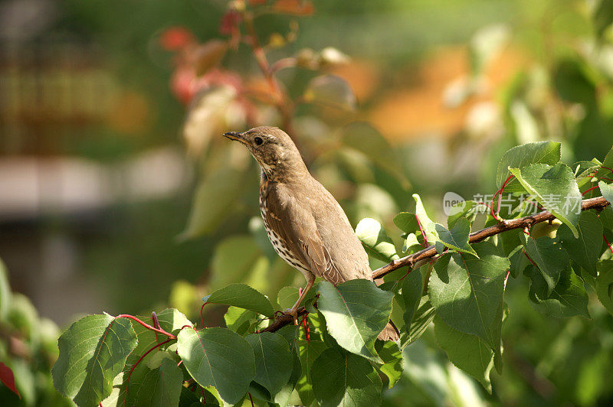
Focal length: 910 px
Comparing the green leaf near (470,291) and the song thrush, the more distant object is the song thrush.
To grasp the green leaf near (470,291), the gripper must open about 0.06 metres.
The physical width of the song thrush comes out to 0.07 metres.
